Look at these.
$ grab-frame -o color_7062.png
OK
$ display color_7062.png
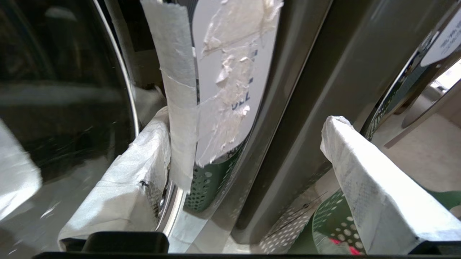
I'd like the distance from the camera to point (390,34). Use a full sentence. The estimated depth of point (390,34) from the camera is 21.4 cm.
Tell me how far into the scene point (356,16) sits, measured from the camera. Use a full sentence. In camera coordinates, point (356,16) has a depth of 18.6 cm.
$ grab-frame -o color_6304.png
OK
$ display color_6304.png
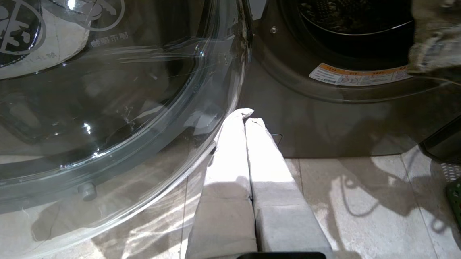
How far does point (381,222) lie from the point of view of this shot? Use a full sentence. From the viewpoint of this photo, point (381,222) is 72.5 cm away.
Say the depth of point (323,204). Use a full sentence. Point (323,204) is at a depth of 74.1 cm.
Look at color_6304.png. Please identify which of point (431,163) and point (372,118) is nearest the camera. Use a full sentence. Checking point (431,163) against point (372,118), the one with less depth is point (372,118).
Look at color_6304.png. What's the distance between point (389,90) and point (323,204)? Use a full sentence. The 3D distance between point (389,90) and point (323,204) comes to 35.0 cm.
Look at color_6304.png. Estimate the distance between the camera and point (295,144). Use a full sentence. As far as I can tell, point (295,144) is 72.1 cm from the camera.
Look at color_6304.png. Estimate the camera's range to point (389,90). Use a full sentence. The distance from the camera to point (389,90) is 57.0 cm.
